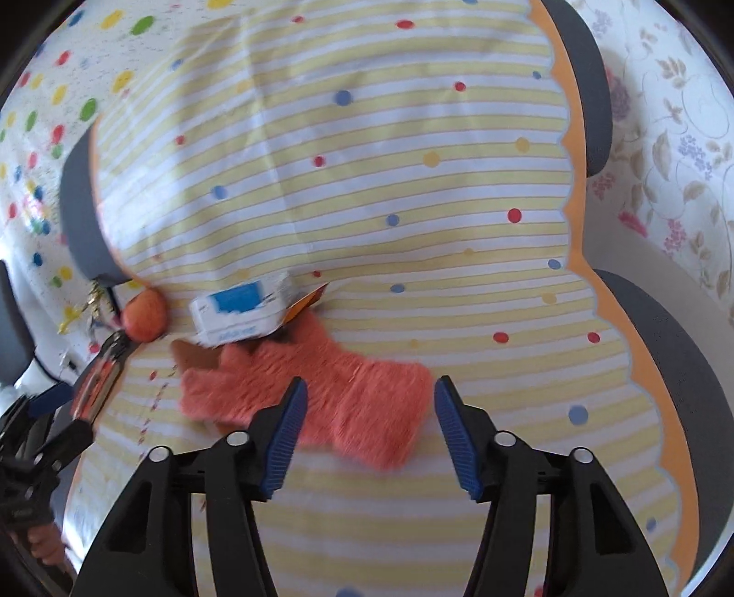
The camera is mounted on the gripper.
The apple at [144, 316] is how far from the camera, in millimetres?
About 293 millimetres

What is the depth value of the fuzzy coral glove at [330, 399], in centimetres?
About 17 centimetres

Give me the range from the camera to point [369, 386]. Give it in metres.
About 0.17 metres

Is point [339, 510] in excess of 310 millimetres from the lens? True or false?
False

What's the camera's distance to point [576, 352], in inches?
About 7 inches

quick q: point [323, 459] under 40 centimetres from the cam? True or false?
True

